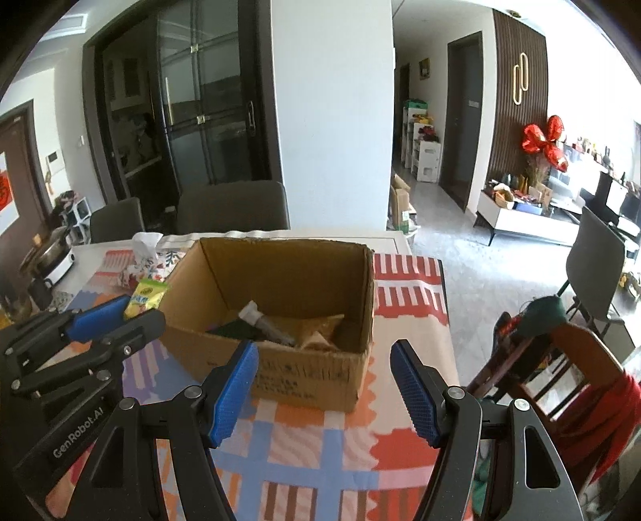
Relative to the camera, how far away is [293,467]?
221mm

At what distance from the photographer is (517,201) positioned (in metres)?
1.53

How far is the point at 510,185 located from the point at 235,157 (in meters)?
2.32

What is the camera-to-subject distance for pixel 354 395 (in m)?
0.23

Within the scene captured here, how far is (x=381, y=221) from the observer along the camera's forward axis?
4.742ft

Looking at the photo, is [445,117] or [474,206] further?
[445,117]

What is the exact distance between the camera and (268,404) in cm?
28.6

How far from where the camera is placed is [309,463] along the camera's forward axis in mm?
225

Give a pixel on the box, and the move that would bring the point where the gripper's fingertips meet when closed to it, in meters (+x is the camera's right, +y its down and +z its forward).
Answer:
(321, 373), offset (-0.004, 0.045, 0.068)

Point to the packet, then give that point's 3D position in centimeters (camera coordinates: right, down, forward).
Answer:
(145,297), at (-11.8, 1.4, 13.2)

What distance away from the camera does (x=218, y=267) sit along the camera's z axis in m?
0.34

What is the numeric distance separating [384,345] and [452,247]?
1825 mm

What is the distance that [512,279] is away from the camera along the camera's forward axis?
1.53m

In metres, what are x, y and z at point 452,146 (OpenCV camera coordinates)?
(1.694, -1.717, 2.617)

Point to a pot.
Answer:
(48,261)

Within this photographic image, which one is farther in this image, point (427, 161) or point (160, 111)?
point (427, 161)

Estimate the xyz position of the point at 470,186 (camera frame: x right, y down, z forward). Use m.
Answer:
(1.571, -0.961, 2.193)

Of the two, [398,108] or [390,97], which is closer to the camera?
[390,97]

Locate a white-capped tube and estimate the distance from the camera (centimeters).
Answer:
(261, 321), 36.1 centimeters

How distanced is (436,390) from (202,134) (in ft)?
5.48

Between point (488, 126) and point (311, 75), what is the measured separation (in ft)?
5.80
